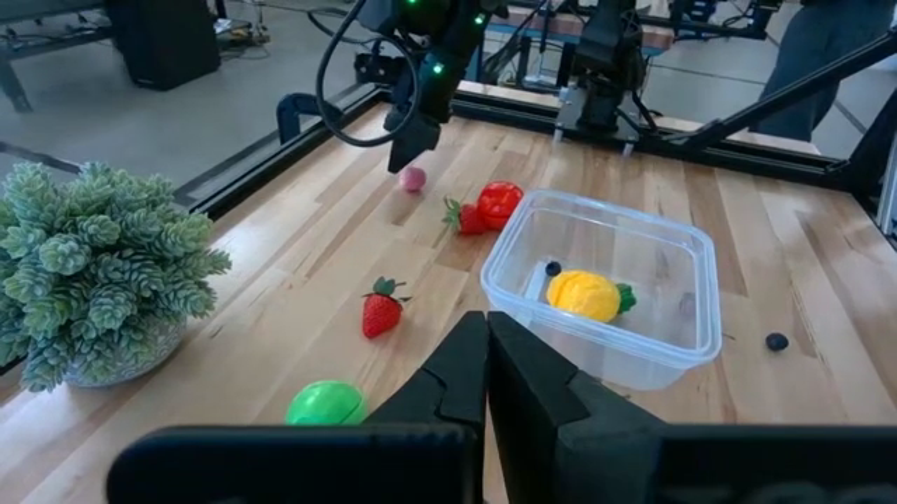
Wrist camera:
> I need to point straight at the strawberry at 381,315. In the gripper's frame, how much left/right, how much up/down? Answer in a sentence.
To line the gripper up with the strawberry at 381,315 in its own frame, it should move 7 centimeters to the left and 11 centimeters down.
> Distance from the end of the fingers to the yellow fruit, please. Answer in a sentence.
Distance is 28 centimeters.
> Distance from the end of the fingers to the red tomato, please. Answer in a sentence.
Distance is 39 centimeters.
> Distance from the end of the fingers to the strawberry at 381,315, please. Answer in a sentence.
Distance is 27 centimeters.
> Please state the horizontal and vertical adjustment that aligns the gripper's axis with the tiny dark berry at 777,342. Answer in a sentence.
Shift 27 centimeters to the right and 14 centimeters down.
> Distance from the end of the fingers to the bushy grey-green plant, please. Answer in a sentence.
Distance is 25 centimeters.
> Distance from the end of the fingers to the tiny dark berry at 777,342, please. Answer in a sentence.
Distance is 39 centimeters.
